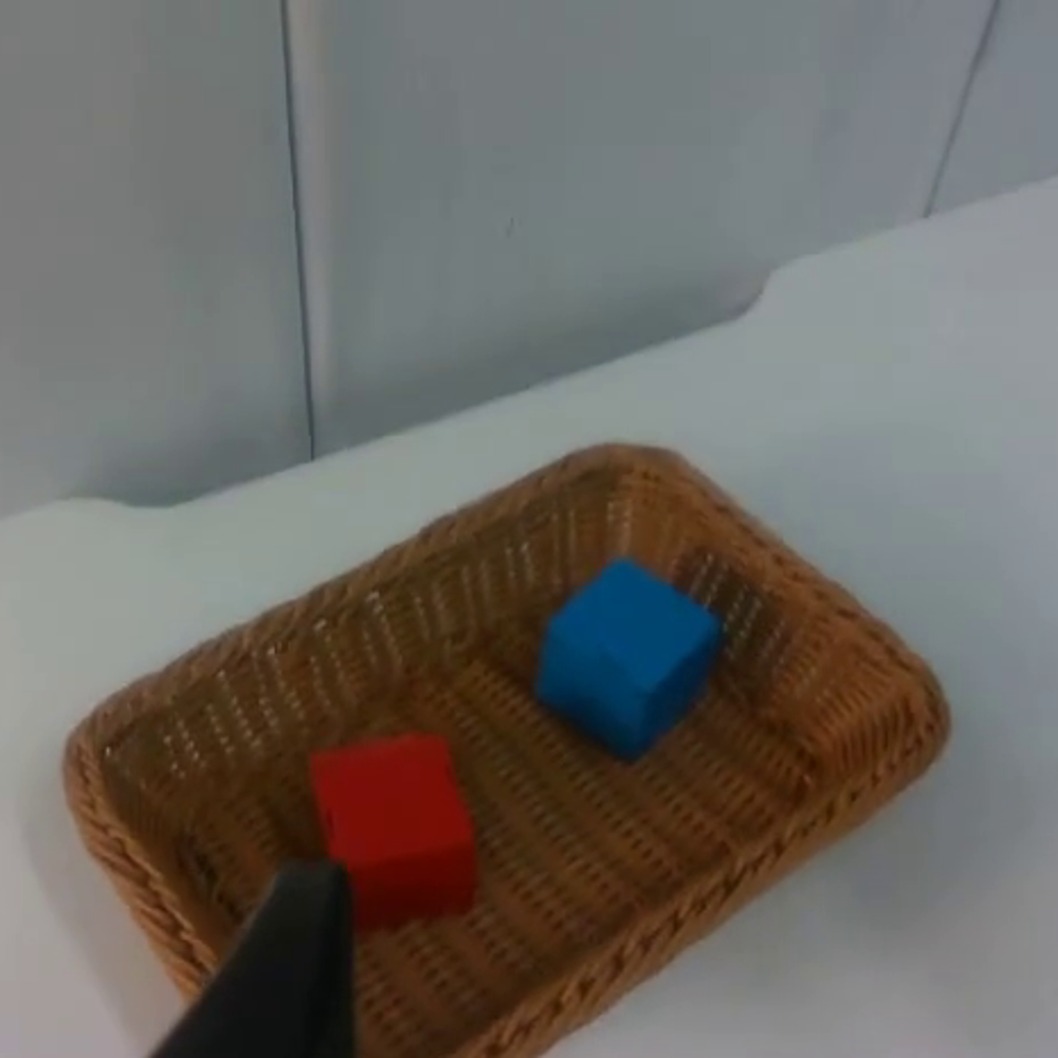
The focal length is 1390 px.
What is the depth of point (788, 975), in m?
0.514
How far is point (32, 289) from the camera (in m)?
0.591
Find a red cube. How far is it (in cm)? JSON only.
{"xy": [396, 825], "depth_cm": 48.6}
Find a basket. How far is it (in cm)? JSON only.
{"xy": [838, 775], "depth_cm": 53.7}
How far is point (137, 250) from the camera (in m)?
0.601
